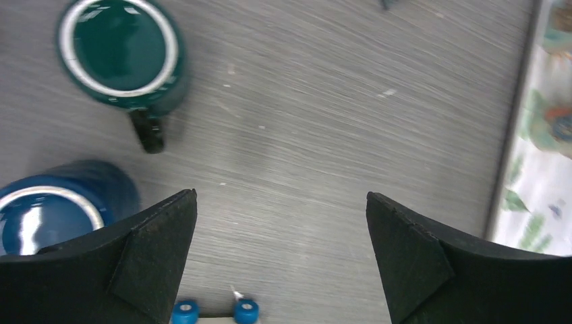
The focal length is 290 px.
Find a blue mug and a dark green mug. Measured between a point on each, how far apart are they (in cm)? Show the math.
Blue mug: pixel (72, 199), depth ≈ 19.7 cm
Dark green mug: pixel (120, 42), depth ≈ 19.7 cm
Difference in the image plane ≈ 11.2 cm
Depth difference = 19.7 - 19.7 = 0.0 cm
Distance = √(difference in the image plane² + depth difference²) = √(11.2² + 0.0²) = 11.2 cm
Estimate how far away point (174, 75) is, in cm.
21.1
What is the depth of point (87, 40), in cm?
19.1
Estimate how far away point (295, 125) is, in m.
0.324
